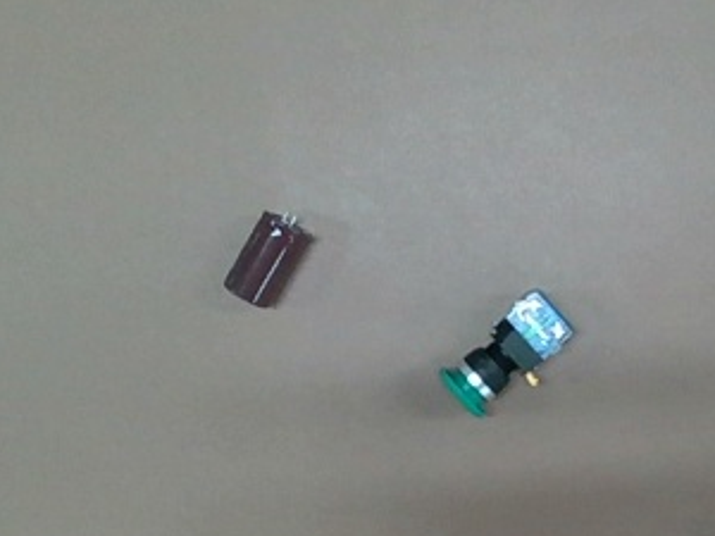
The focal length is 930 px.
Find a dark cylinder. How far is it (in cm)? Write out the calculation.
Location: (277, 244)
Opposite edges: (245, 301), (291, 217)
Apparent size = √((291 - 245)² + (301 - 217)²) = 96 px
Real size ≈ 5.6 cm
Depth = focal length · real size / apparent size = 930 · 5.6 / 96 = 54.2 cm
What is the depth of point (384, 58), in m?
0.55
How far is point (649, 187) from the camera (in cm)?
54.8
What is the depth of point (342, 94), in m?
0.55
